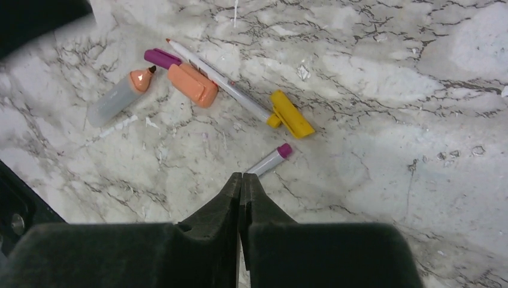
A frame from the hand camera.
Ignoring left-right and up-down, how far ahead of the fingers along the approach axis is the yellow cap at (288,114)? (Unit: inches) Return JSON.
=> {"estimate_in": 2.3}
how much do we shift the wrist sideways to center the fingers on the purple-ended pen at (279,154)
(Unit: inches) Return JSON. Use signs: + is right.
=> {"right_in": 1.0}
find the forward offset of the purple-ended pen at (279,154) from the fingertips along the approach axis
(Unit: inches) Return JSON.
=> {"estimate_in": 1.6}
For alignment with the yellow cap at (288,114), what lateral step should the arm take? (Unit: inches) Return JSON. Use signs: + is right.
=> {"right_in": 1.2}
